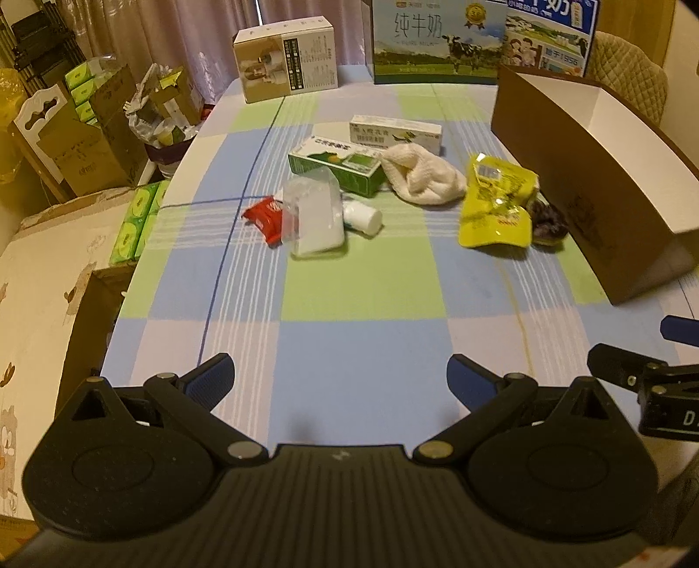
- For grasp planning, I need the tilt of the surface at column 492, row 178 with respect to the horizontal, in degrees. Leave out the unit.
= 22
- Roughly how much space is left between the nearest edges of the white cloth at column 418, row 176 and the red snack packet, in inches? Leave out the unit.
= 4.8
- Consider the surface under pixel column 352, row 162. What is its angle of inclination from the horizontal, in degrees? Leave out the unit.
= 3
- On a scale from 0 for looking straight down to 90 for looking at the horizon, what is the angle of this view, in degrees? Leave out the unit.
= 33
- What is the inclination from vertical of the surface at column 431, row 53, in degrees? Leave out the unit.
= 1
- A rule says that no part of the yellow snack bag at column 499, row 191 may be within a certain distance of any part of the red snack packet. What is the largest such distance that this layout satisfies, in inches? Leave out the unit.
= 7.3
